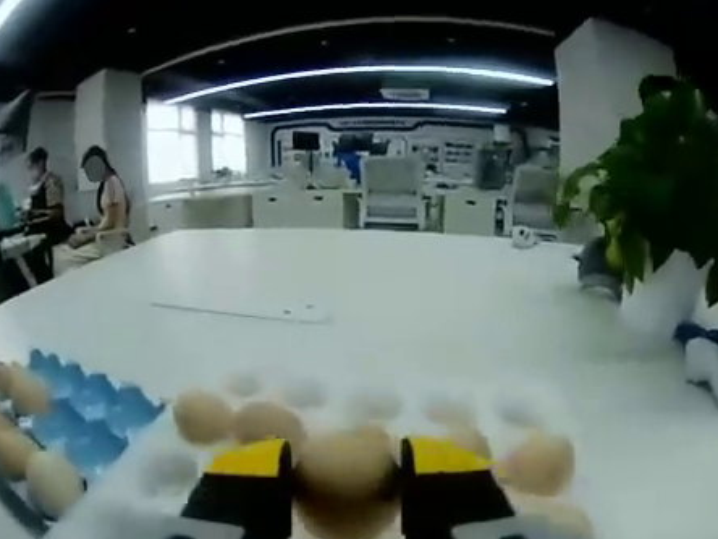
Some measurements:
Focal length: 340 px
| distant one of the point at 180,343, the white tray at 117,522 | the point at 180,343 |
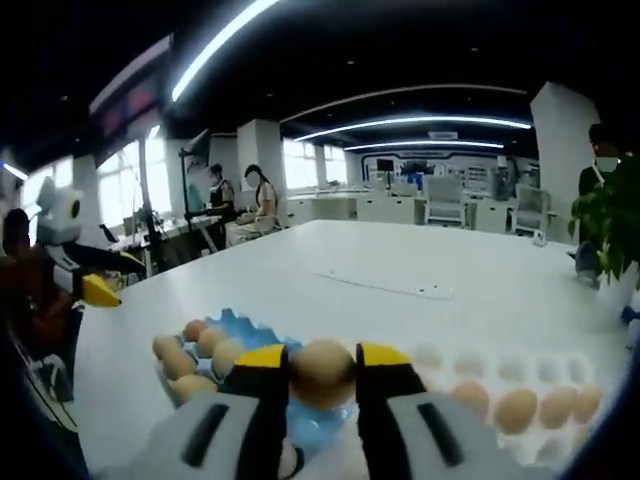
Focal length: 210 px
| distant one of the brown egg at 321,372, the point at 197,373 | the point at 197,373 |
